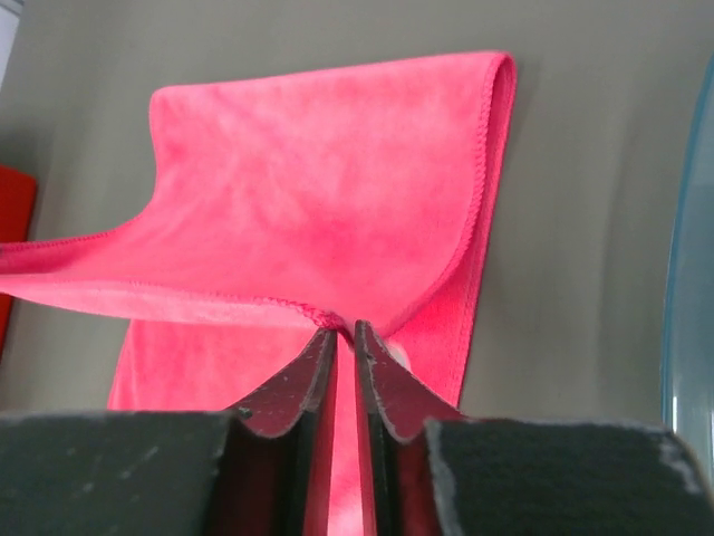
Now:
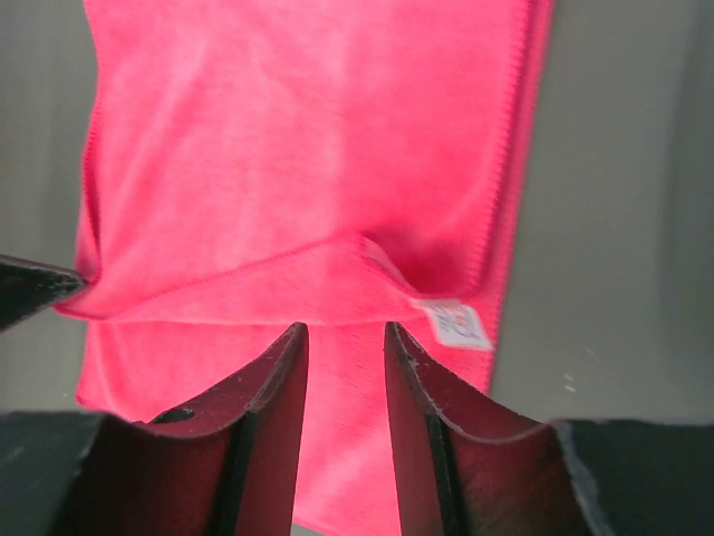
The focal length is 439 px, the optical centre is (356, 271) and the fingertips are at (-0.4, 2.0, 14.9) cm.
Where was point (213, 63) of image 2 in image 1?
[240, 173]
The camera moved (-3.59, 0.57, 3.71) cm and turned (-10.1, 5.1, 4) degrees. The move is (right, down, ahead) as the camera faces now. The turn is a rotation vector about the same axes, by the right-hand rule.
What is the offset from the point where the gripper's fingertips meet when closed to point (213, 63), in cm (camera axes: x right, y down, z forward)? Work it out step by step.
In image 1: (240, 173)
Lens distortion: small
With the camera's turn undone = (240, 173) rotated by (10.1, -5.1, -4) degrees = (179, 94)
Shift in x = 179 - 213 = -34 px
Pixels from centre = 179 - 356 = -177 px
Depth = (focal length · move right - pixels from centre · move ahead) / shift = (439 · (-3.59) - (-177) · 3.71) / (-34) = (-1576.01 - (-656.67)) / (-34) = -919.34 / (-34) = 27.0 cm
Right of the camera ≈ -9.0 cm
Down from the camera ≈ -13.0 cm
From the fingertips = (right, down, depth) - fingertips = (-9.0, -13.0, 27.0) - (-0.4, 2.0, 14.9) = (-8.6, -15.0, 12.1) cm
Is that point where the fingertips would close? no
